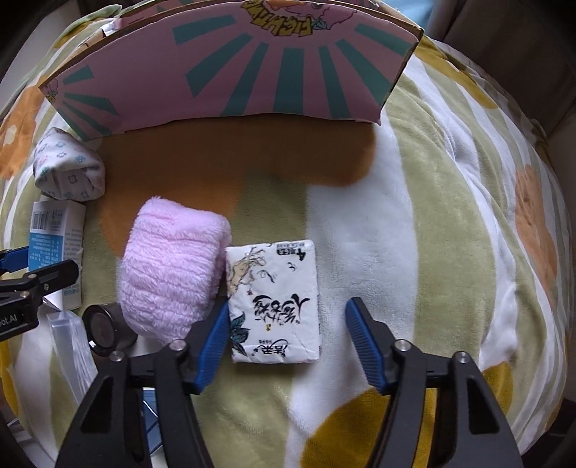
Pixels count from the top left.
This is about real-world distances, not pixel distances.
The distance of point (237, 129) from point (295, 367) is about 17 centimeters.
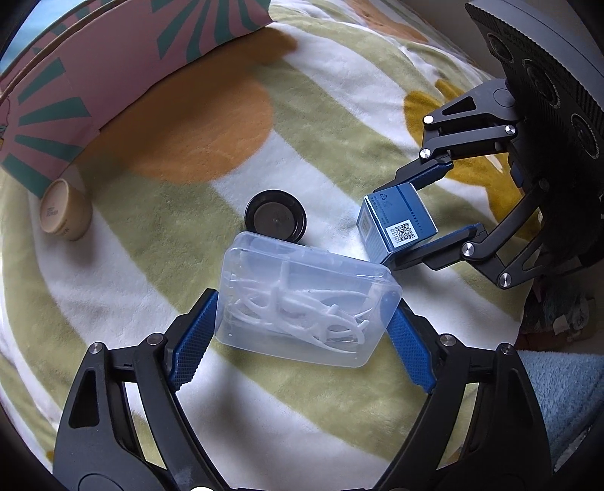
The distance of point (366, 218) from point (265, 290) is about 8 centimeters.
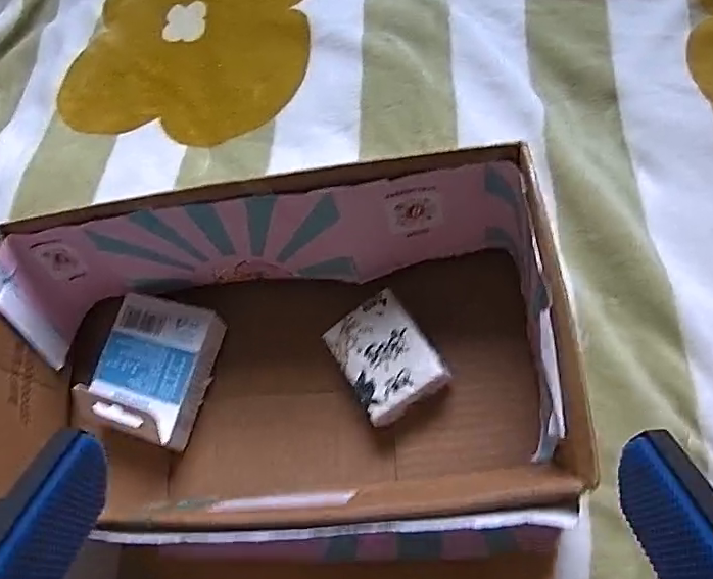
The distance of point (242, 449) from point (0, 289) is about 18 centimeters.
